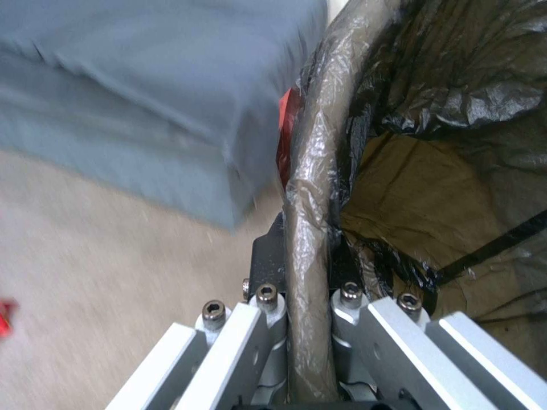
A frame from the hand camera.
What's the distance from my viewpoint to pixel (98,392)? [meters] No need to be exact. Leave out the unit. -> 0.47
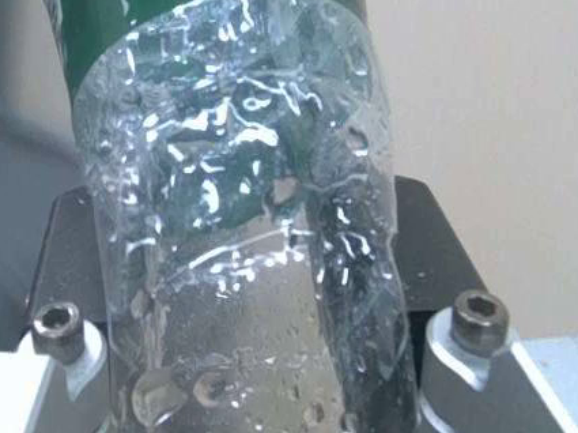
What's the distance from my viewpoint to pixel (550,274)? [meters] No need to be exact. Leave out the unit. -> 0.80
